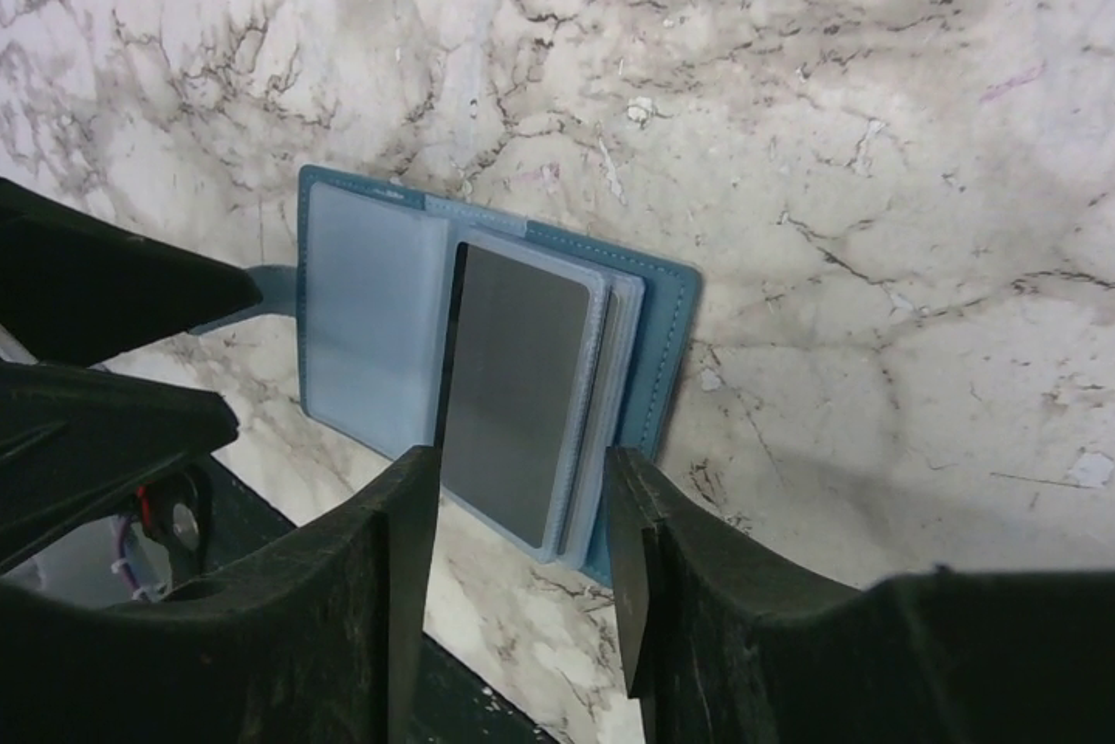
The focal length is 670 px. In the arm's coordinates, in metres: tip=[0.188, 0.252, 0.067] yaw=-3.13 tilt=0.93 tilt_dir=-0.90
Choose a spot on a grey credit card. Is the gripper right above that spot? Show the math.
Grey credit card: pixel (531, 306)
Going straight down, the gripper lands at: (643, 413)
Offset right in the image ≈ -0.032 m
Offset up in the image ≈ 0.029 m
Image right, in the arm's axes = (cos(yaw), sin(yaw)) = (cos(-3.13), sin(-3.13)) = (-1.000, -0.012)
Image up, in the arm's axes = (-sin(yaw), cos(yaw)) = (0.012, -1.000)
Move = offset right * image right + offset up * image up = -0.032 * (-1.000, -0.012) + 0.029 * (0.012, -1.000) = (0.032, -0.029) m
Goal = tip + move = (0.188, 0.252) + (0.032, -0.029) = (0.220, 0.223) m
Distance to move = sqrt(0.032^2 + (-0.029)^2) = 0.043 m
Lined up (within 0.02 m)? 0.043 >= 0.02, so no
